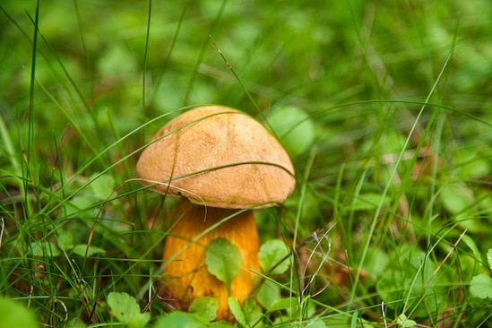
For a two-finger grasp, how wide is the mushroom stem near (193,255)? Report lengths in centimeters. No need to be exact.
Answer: Somewhere near 4 centimeters.
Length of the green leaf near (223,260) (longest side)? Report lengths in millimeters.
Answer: That's around 20 millimeters.
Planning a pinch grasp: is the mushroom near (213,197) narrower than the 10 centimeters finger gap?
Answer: yep
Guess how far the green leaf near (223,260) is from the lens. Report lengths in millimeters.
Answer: Maybe 239 millimeters.
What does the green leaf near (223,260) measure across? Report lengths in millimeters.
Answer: About 14 millimeters across.
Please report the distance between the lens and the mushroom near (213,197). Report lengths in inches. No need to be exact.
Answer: Its depth is about 9 inches.
